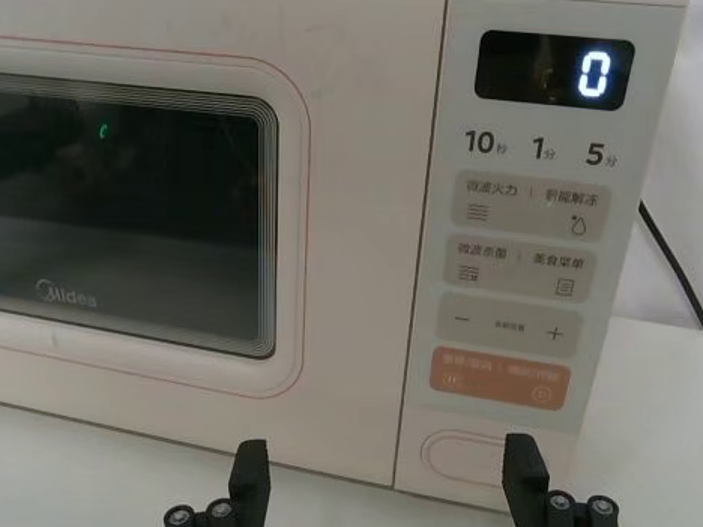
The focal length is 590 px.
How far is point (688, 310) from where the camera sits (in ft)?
1.703

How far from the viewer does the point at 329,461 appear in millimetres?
300

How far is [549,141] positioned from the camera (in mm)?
220

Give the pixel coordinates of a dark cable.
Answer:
(678, 272)

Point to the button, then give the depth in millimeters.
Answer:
[467,458], 280 millimeters

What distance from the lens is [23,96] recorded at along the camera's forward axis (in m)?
0.268

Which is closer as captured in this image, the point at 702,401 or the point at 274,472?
the point at 274,472

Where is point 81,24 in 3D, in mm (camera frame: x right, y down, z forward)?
(-111, -99, 245)

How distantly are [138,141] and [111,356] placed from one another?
0.117m

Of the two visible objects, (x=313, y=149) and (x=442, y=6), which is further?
(x=313, y=149)

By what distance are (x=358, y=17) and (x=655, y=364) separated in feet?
1.229

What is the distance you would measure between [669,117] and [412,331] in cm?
33.4

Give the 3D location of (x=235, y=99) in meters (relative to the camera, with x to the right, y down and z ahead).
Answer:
(-0.048, -0.068, 0.245)

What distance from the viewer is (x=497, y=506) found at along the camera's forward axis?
0.937ft

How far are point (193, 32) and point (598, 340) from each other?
0.207 metres

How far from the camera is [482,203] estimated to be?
0.767 ft

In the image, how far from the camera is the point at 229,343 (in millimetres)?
294

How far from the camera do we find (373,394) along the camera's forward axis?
0.279m
